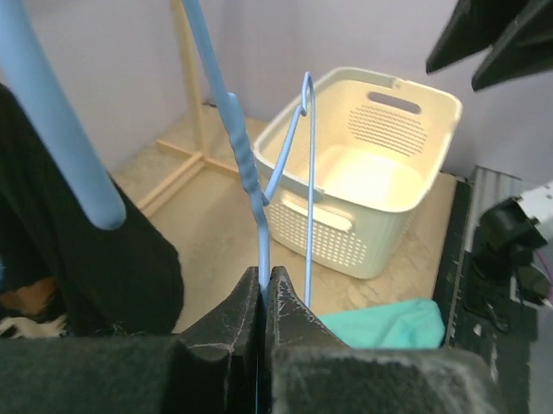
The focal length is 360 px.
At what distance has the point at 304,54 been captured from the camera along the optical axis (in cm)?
83.9

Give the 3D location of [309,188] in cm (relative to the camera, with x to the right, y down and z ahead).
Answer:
(4.5, -2.5, 49.5)

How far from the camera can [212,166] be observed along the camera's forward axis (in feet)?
2.661

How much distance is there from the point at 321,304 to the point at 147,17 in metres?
0.686

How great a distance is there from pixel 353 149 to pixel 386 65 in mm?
196

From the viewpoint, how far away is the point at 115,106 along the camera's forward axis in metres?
0.770

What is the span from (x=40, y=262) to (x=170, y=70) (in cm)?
60.7

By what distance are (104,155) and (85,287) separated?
54.9 cm

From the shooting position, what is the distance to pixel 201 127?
754mm

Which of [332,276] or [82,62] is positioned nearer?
[332,276]

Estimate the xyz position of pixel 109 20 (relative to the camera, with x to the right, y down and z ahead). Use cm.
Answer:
(-31.7, -35.5, 69.7)

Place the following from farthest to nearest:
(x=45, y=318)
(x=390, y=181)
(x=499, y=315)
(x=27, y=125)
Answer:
(x=390, y=181)
(x=499, y=315)
(x=45, y=318)
(x=27, y=125)

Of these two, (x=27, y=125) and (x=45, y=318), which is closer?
(x=27, y=125)

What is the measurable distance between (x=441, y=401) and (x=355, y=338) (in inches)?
21.90

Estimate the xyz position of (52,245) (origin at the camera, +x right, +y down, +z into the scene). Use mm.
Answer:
(-181, 31, 294)

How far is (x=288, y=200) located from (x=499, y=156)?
0.538 meters

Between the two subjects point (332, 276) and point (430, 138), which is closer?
point (332, 276)

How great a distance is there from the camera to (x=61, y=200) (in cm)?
27.5

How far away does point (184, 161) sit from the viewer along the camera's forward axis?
33.19 inches

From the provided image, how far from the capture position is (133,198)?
0.759m

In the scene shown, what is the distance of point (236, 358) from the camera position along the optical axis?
2.49 inches

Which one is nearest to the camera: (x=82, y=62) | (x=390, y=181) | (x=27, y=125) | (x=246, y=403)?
(x=246, y=403)

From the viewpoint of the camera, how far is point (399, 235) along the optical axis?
54.5 centimetres
